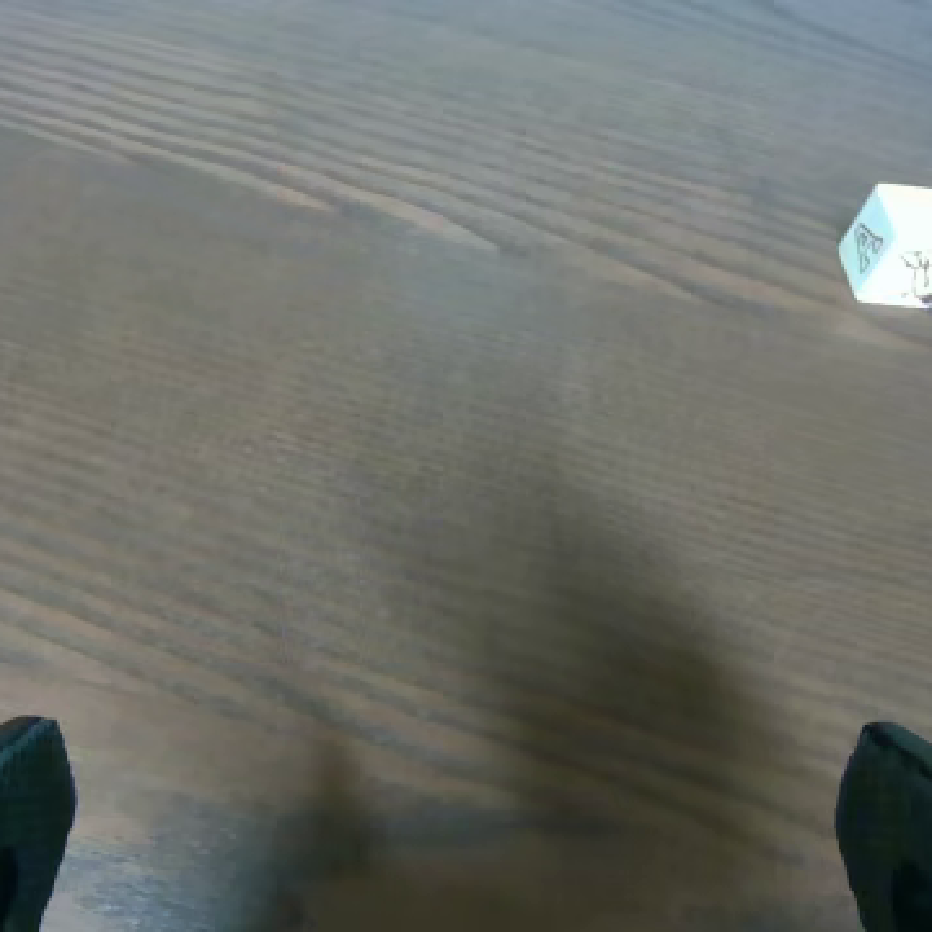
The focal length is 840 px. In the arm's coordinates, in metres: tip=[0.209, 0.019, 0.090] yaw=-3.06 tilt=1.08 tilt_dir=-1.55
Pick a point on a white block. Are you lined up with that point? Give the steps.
White block: pixel (912, 242)
Going straight down, the gripper lands at: (385, 905)
Error right in the image ≈ 0.166 m
Error up in the image ≈ 0.202 m
Image right, in the arm's axes = (cos(yaw), sin(yaw)) = (cos(-3.06), sin(-3.06)) = (-0.997, -0.082)
Image up, in the arm's axes = (-sin(yaw), cos(yaw)) = (0.082, -0.997)
Move = error right × image right + error up × image up = 0.166 × (-0.997, -0.082) + 0.202 × (0.082, -0.997) = (-0.149, -0.215) m
Goal = tip + move = (0.209, 0.019) + (-0.149, -0.215) = (0.060, -0.196) m
Length of the move = √((-0.149)² + (-0.215)²) = 0.262 m
Lined up (within 0.02 m)? 0.262 ≥ 0.02, so no
